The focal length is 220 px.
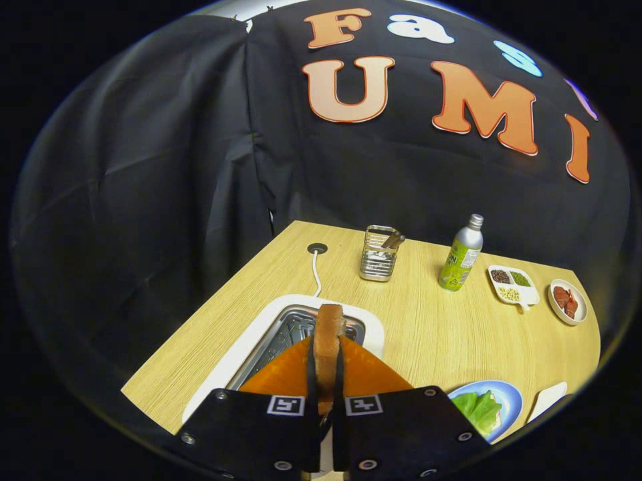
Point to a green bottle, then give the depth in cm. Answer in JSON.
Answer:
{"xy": [461, 257], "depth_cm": 37.9}

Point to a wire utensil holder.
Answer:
(378,254)

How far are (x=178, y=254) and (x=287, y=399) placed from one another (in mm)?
711

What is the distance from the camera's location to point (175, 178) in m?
0.540

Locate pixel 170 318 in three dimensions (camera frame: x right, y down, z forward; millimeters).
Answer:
(-527, 302, 586)

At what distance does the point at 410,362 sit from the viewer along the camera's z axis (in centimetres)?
27.5

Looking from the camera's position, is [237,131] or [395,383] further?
[237,131]

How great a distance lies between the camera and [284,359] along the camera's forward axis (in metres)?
0.105

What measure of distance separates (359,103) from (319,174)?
34.4 centimetres

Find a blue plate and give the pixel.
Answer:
(511, 401)

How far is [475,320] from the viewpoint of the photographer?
13.34 inches

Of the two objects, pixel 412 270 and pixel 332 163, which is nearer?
pixel 412 270

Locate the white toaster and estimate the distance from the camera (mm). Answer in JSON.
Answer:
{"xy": [267, 335], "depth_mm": 173}

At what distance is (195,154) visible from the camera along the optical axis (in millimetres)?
582

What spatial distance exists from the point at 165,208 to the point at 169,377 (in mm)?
530

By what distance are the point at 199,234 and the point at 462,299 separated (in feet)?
2.667

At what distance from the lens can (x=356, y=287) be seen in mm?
446

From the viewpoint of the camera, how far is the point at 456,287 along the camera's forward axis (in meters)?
0.415

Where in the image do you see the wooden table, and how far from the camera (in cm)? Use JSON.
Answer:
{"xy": [427, 327], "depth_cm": 34.0}

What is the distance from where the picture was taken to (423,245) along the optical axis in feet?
1.998

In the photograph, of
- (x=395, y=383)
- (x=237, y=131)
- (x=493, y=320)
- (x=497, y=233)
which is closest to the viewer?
(x=395, y=383)

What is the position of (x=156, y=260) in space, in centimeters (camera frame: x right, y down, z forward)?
(-50.5, 6.4, 53.0)
